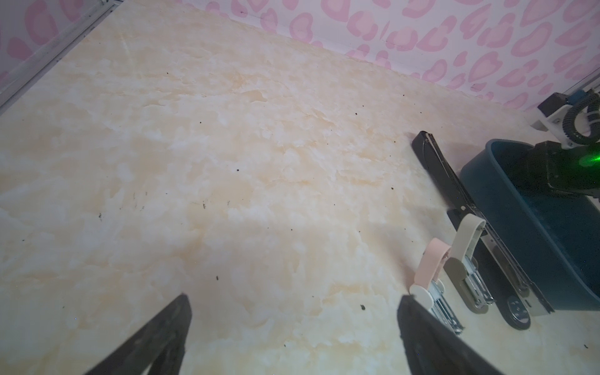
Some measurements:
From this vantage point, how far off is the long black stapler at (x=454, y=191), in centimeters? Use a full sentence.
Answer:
The estimated depth of the long black stapler at (x=454, y=191) from the camera is 32 cm.
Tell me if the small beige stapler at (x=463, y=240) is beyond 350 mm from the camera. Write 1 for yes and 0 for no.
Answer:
0
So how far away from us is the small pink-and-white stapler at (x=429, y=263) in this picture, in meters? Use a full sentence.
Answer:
Along the camera's viewing axis, the small pink-and-white stapler at (x=429, y=263) is 0.22 m out.
